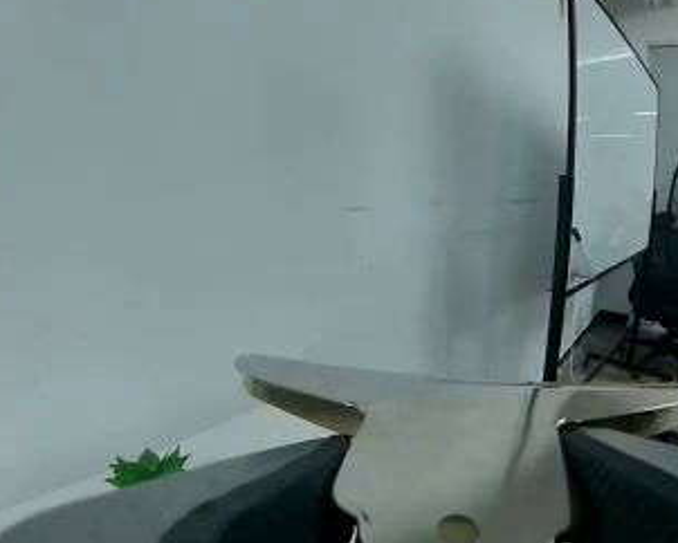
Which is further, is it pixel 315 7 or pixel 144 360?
pixel 315 7

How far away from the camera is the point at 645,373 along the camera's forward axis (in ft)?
4.958

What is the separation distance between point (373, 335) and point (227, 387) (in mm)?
348

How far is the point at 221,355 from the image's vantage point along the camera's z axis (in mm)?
597

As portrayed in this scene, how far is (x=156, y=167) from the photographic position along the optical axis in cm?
49.9

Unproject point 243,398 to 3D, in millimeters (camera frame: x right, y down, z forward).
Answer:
(-182, 229, 625)

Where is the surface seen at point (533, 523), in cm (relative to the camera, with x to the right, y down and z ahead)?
(4.7, 7.0, 6.8)

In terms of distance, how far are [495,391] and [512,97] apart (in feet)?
4.226

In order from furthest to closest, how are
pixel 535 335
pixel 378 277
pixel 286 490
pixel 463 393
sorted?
pixel 535 335, pixel 378 277, pixel 463 393, pixel 286 490

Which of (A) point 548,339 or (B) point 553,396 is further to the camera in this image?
(A) point 548,339

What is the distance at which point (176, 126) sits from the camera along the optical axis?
503 mm

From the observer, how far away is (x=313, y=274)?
0.686 meters

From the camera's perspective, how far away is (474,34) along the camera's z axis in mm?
860

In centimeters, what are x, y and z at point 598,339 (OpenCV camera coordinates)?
(196.1, 55.8, 205.8)

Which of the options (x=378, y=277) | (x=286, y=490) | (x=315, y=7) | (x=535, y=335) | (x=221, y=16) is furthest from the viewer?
(x=535, y=335)

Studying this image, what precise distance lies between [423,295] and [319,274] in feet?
1.105

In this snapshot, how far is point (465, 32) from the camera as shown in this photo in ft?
2.741

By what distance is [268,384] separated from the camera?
13.9cm

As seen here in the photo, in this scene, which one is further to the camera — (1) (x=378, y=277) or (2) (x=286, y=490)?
(1) (x=378, y=277)

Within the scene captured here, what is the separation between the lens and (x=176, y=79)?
0.487 m

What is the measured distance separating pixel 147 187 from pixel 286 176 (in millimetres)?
232

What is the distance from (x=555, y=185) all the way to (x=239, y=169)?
1.458 m

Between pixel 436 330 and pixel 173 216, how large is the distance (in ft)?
2.404
